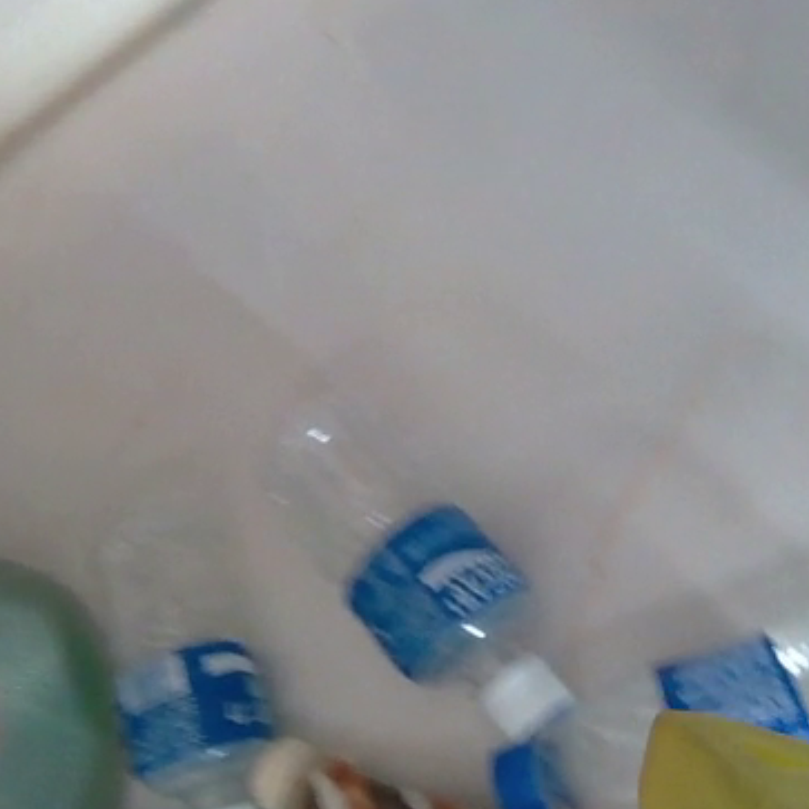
How far apart sideways are the gripper tips and the blue-label bottles, and in what direction?
Answer: 5.0 centimetres right
How far in front of the tool tip does the blue-label bottles sit along the gripper's axis, ignoring sideways offset?
Answer: 20.6 centimetres
